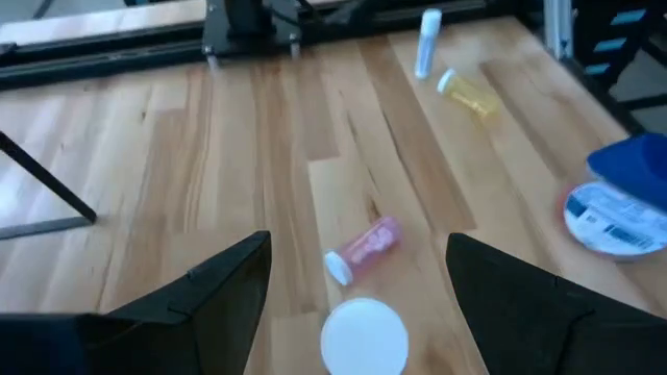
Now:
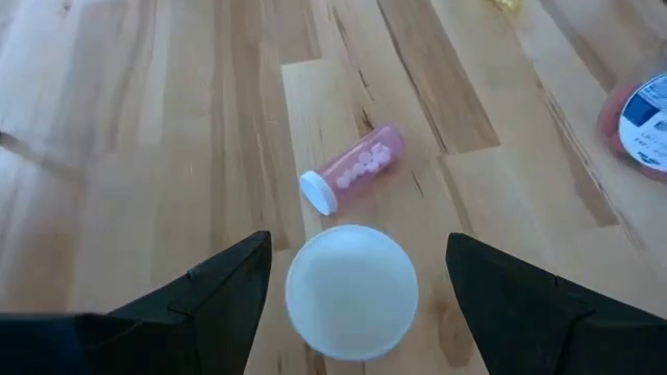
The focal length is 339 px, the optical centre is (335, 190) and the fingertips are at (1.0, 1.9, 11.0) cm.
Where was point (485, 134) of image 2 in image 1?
[466, 219]
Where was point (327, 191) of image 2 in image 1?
[345, 267]
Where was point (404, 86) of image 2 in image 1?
[403, 181]
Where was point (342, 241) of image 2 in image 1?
[356, 311]
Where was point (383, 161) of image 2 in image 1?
[387, 242]
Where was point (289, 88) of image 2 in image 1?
[314, 181]
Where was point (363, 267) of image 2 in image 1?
[373, 331]
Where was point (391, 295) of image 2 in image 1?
[390, 351]
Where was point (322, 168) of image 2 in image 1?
[341, 248]
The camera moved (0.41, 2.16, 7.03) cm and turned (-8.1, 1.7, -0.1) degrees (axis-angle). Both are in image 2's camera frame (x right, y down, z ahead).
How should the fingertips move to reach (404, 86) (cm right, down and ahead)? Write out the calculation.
In image 1: (403, 181)
Lens distortion: small
Corrected for the turn = (403, 181) rotated by (8.1, -1.7, 0.1) degrees = (394, 133)
Shift in y = 133 − 86 = 47 px
Pixels from centre = 133 − 190 = -57 px
Depth = (focal length × move down − pixels from centre × move ahead) / shift = (339 × 2.16 − (-57) × 7.03) / 47 = (732.24 − (-400.71)) / 47 = 1132.95 / 47 = 24.1 cm
Right of the camera = (x − centre x) × depth / focal length = (404 − 335) × 24.1 / 339 = 4.9 cm
Down from the camera = (y − centre y) × depth / focal length = (86 − 190) × 24.1 / 339 = -7.4 cm
From the fingertips = (right, down, depth) − fingertips = (4.9, -7.4, 24.1) − (1.0, 1.9, 11.0) = (3.9, -9.3, 13.1) cm
Between the fingers? no
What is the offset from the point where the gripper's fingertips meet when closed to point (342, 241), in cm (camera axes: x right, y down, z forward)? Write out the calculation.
In image 1: (356, 311)
Lens distortion: small, but the parallax is too slight for a reliable depth
Estimated depth ≈ 12.3 cm
Right of the camera = (x − centre x) × depth / focal length = (342 − 335) × 12.3 / 339 = 0.3 cm
Down from the camera = (y − centre y) × depth / focal length = (241 − 190) × 12.3 / 339 = 1.9 cm
From the fingertips = (right, down, depth) − fingertips = (0.3, 1.9, 12.3) − (1.0, 1.9, 11.0) = (-0.7, 0.0, 1.3) cm
Between the fingers? maybe
